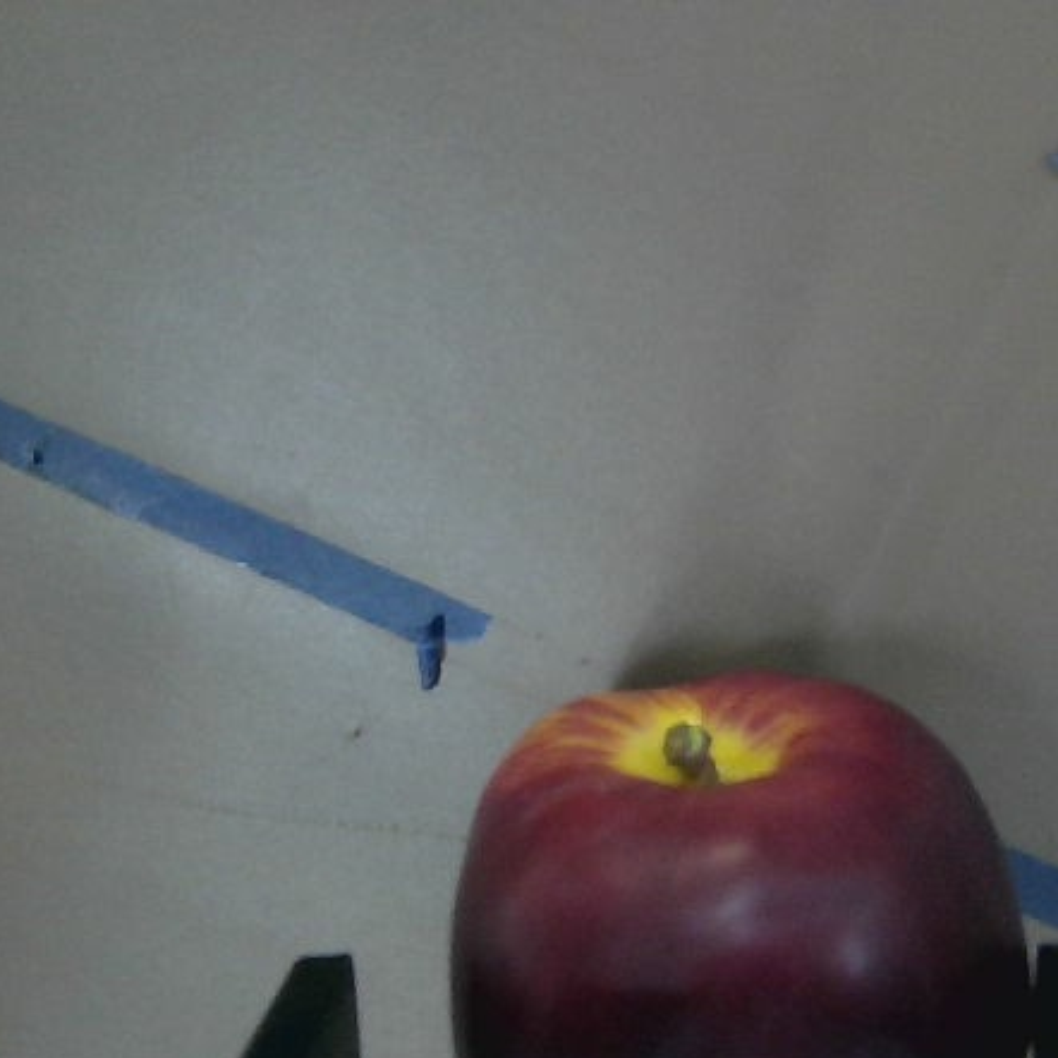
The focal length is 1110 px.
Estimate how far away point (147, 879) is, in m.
0.203
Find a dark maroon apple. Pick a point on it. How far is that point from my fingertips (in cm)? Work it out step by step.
Where the fingertips would meet: pixel (687, 975), depth ≈ 16.0 cm
Dark maroon apple: pixel (736, 922), depth ≈ 12.5 cm
Ahead = object depth − fingertip depth = 12.5 − 16.0 = -3.5 cm
Right of the fingertips ≈ 0.3 cm
Down from the fingertips ≈ -1.9 cm
Total distance = √(ahead² + right² + down²) = √((-3.5)² + 0.3² + (-1.9)²) = 4.0 cm
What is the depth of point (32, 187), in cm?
17.6
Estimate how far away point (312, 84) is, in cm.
16.7
